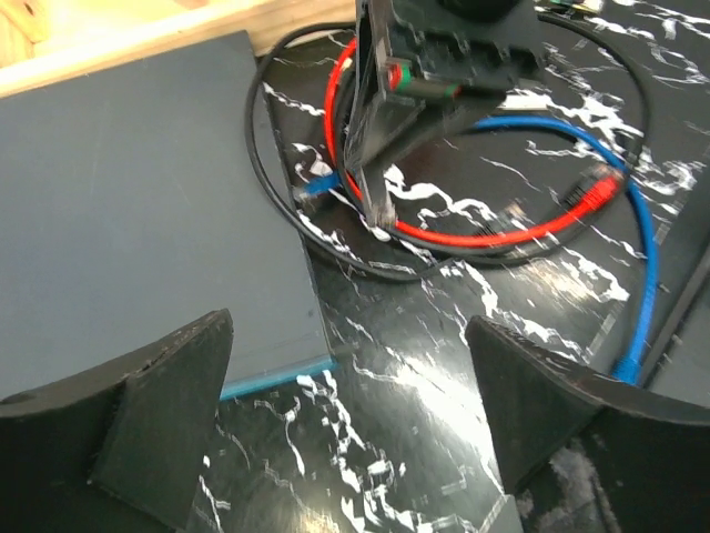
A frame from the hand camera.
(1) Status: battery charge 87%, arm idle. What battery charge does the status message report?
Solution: The battery charge is 87%.
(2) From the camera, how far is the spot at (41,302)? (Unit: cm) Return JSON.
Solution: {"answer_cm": 30.4}
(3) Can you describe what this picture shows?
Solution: A robot gripper's two dark fingers are held over a black marble-patterned surface with red, blue and black cables, a flat dark grey panel and another dark mechanical part.
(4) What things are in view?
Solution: Red, blue and black cables, a dark grey panel, a black mechanical part, some light wood, a marble-patterned surface and two dark gripper fingers.
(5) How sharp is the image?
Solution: Somewhat soft and slightly blurry
